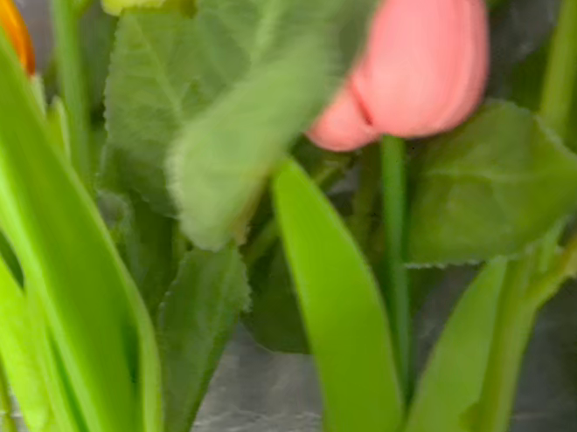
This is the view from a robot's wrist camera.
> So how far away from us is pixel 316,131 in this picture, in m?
Approximately 0.121 m.
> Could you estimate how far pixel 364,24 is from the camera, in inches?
Close to 4.3 in.
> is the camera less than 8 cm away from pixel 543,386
No
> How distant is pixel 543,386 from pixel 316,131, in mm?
Best guess: 75 mm.
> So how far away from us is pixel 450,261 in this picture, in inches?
About 4.5 in.
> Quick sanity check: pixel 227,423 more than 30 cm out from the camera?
No
